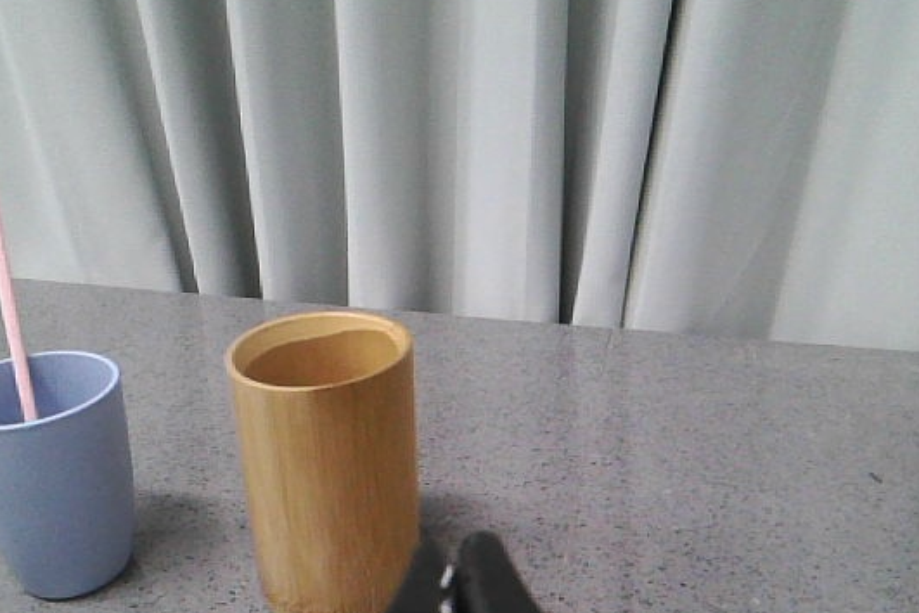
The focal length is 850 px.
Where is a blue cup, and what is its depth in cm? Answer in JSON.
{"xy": [40, 473], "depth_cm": 37.2}
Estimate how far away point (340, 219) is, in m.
0.78
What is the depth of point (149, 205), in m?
0.77
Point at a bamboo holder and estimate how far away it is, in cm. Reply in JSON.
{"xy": [327, 470], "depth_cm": 35.0}
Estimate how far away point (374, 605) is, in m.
0.39
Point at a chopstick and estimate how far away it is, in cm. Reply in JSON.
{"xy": [0, 281], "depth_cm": 41.5}
